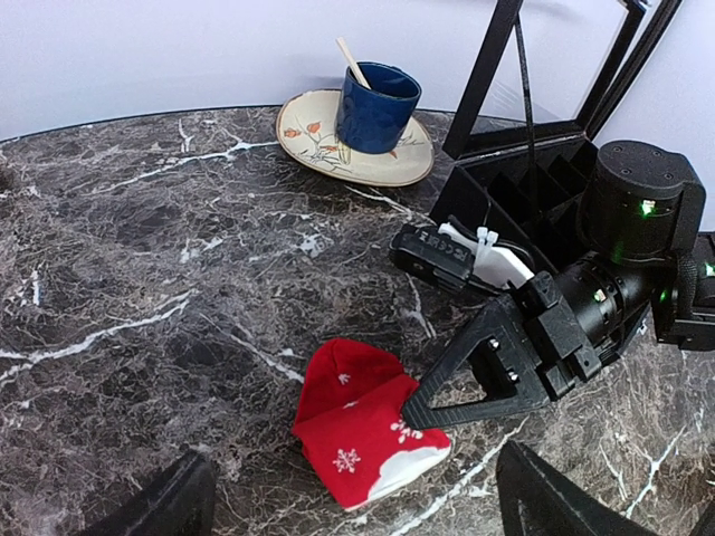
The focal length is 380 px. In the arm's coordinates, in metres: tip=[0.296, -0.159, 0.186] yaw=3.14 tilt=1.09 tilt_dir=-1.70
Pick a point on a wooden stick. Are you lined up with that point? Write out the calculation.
Wooden stick: pixel (355, 72)
Going straight down, the gripper lands at: (293, 501)
Offset right in the picture ~ 0.028 m
Offset up in the picture ~ 0.410 m
Picture right, in the arm's axes = (cos(yaw), sin(yaw)) = (cos(3.14), sin(3.14)) = (-1.000, 0.002)
Picture up, in the arm's axes = (-sin(yaw), cos(yaw)) = (-0.002, -1.000)
Move = offset right * picture right + offset up * picture up = 0.028 * (-1.000, 0.002) + 0.410 * (-0.002, -1.000) = (-0.029, -0.410) m
Target = tip + move = (0.296, -0.159) + (-0.029, -0.410) = (0.267, -0.569) m
Length of the move = sqrt((-0.029)**2 + (-0.410)**2) = 0.411 m
Lined up (within 0.02 m)? 0.411 >= 0.02, so no
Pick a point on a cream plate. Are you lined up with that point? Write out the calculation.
Cream plate: pixel (306, 120)
Going straight down, the gripper lands at: (293, 501)
Offset right in the picture ~ -0.017 m (as if seen from straight overhead; perspective puts the point's pixel right of the landing spot)
Offset up in the picture ~ 0.417 m
Picture right, in the arm's axes = (cos(yaw), sin(yaw)) = (cos(3.14), sin(3.14)) = (-1.000, 0.002)
Picture up, in the arm's axes = (-sin(yaw), cos(yaw)) = (-0.002, -1.000)
Move = offset right * picture right + offset up * picture up = -0.017 * (-1.000, 0.002) + 0.417 * (-0.002, -1.000) = (0.016, -0.417) m
Target = tip + move = (0.296, -0.159) + (0.016, -0.417) = (0.312, -0.576) m
Length of the move = sqrt(0.016**2 + (-0.417)**2) = 0.417 m
Lined up (within 0.02 m)? 0.417 >= 0.02, so no
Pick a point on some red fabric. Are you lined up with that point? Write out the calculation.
Red fabric: pixel (351, 429)
Going straight down, the gripper lands at: (293, 501)
Offset right in the picture ~ 0.026 m
Offset up in the picture ~ 0.039 m
Picture right, in the arm's axes = (cos(yaw), sin(yaw)) = (cos(3.14), sin(3.14)) = (-1.000, 0.002)
Picture up, in the arm's axes = (-sin(yaw), cos(yaw)) = (-0.002, -1.000)
Move = offset right * picture right + offset up * picture up = 0.026 * (-1.000, 0.002) + 0.039 * (-0.002, -1.000) = (-0.026, -0.039) m
Target = tip + move = (0.296, -0.159) + (-0.026, -0.039) = (0.270, -0.198) m
Length of the move = sqrt((-0.026)**2 + (-0.039)**2) = 0.047 m
Lined up (within 0.02 m)? 0.047 >= 0.02, so no
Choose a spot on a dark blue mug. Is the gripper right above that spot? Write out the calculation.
Dark blue mug: pixel (373, 116)
Going straight down, the gripper lands at: (293, 501)
Offset right in the picture ~ 0.053 m
Offset up in the picture ~ 0.362 m
Picture right, in the arm's axes = (cos(yaw), sin(yaw)) = (cos(3.14), sin(3.14)) = (-1.000, 0.002)
Picture up, in the arm's axes = (-sin(yaw), cos(yaw)) = (-0.002, -1.000)
Move = offset right * picture right + offset up * picture up = 0.053 * (-1.000, 0.002) + 0.362 * (-0.002, -1.000) = (-0.054, -0.362) m
Target = tip + move = (0.296, -0.159) + (-0.054, -0.362) = (0.242, -0.521) m
Length of the move = sqrt((-0.054)**2 + (-0.362)**2) = 0.366 m
Lined up (within 0.02 m)? 0.366 >= 0.02, so no
